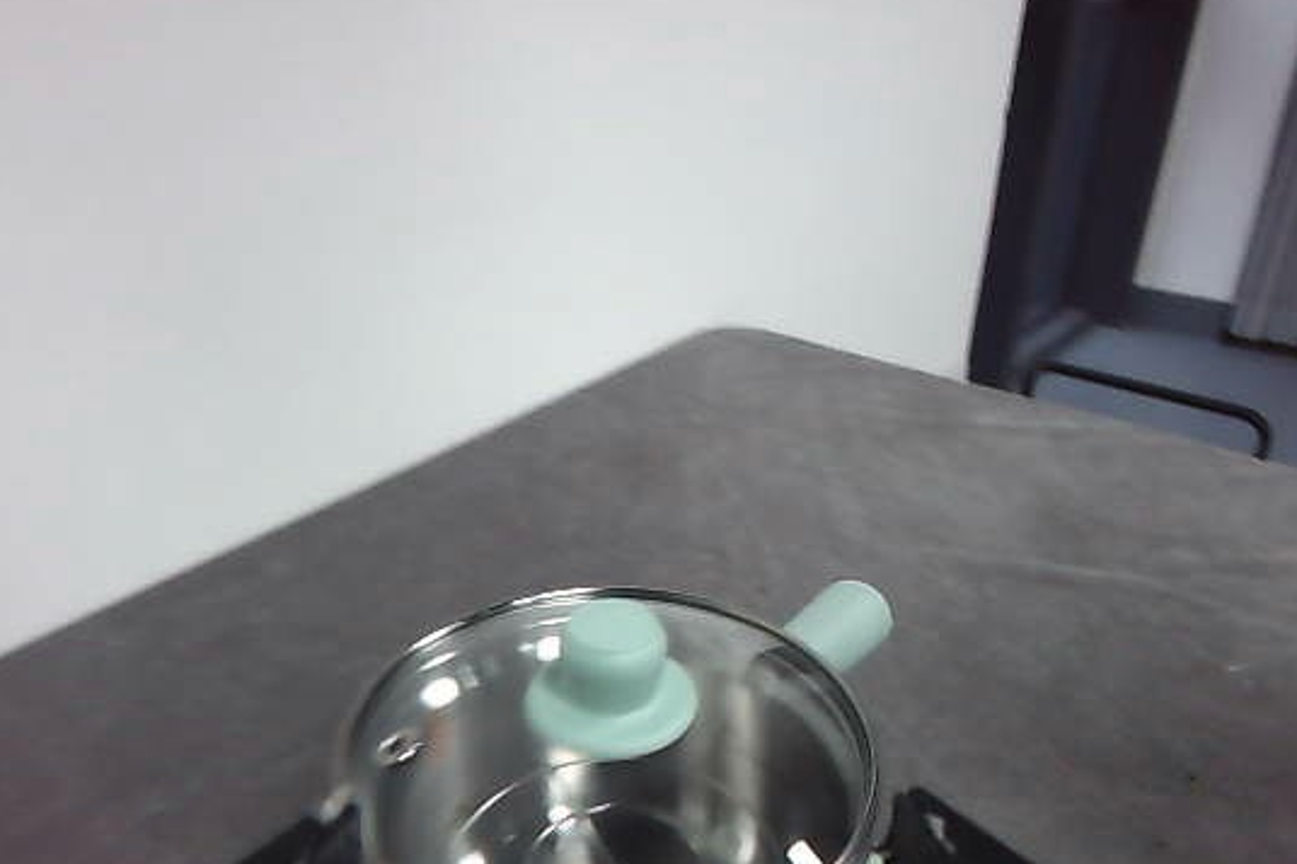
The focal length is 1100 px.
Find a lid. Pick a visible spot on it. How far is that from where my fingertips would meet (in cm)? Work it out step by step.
Where the fingertips would meet: at (636, 829), depth ~ 12.3 cm
Lid: at (557, 739), depth ~ 31.3 cm
Forward = object depth - fingertip depth = 31.3 - 12.3 = 19.0 cm
Right of the fingertips ~ -2.1 cm
Down from the fingertips ~ 2.0 cm
Total distance = sqrt(forward**2 + right**2 + down**2) = sqrt(19.0**2 + (-2.1)**2 + 2.0**2) = 19.2 cm
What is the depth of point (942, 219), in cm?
136.6
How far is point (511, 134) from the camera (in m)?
0.767
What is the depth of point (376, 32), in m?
0.658
